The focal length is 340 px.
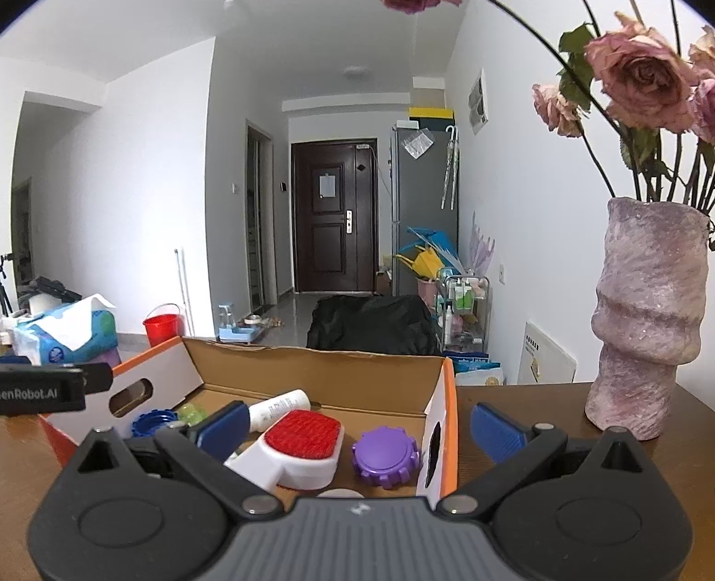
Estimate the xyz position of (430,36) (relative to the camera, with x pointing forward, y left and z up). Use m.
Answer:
(2.253, -0.594, 2.183)

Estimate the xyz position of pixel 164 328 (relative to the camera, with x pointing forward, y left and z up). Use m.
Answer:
(2.419, 1.557, -0.272)

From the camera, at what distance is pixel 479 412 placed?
4.75 inches

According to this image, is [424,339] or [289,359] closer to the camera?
[289,359]

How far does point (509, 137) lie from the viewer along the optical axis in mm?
1389

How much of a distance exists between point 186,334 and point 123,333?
0.80 metres

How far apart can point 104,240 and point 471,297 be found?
318.1 centimetres

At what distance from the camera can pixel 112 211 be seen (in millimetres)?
2519

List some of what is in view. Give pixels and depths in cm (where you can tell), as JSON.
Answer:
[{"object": "red-faced brush", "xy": [300, 440], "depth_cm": 20.9}, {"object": "white tube", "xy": [280, 407]}, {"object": "pink vase", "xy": [648, 323], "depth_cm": 22.7}, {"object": "purple lid", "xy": [386, 455], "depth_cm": 24.1}]

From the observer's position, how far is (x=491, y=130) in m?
1.66

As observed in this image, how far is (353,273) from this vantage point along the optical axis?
4.70 m

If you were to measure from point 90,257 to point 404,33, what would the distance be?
3616 millimetres

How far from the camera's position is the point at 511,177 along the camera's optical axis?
1.42 metres

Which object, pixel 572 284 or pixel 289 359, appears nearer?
pixel 289 359

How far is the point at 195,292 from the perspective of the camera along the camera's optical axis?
8.527 ft

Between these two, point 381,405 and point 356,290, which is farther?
point 356,290

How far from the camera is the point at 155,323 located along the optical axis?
2391mm

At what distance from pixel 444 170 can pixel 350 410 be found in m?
2.71
